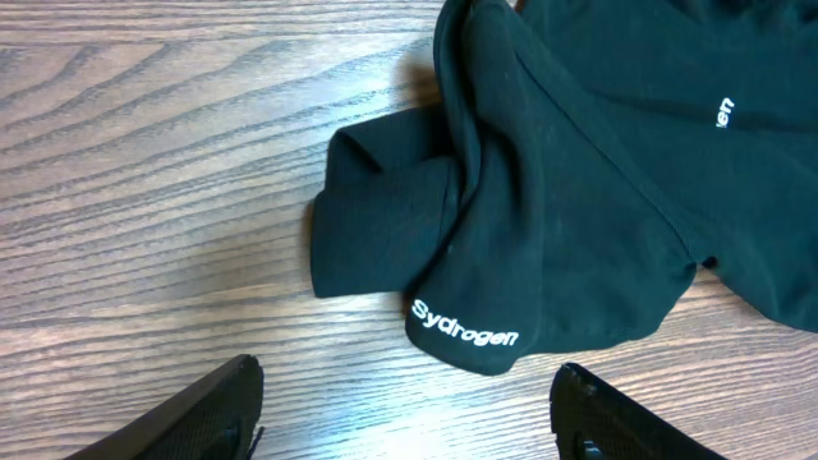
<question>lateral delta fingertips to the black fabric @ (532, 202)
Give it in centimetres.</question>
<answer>4.7 cm right</answer>
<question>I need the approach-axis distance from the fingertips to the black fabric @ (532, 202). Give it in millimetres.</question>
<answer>76 mm</answer>
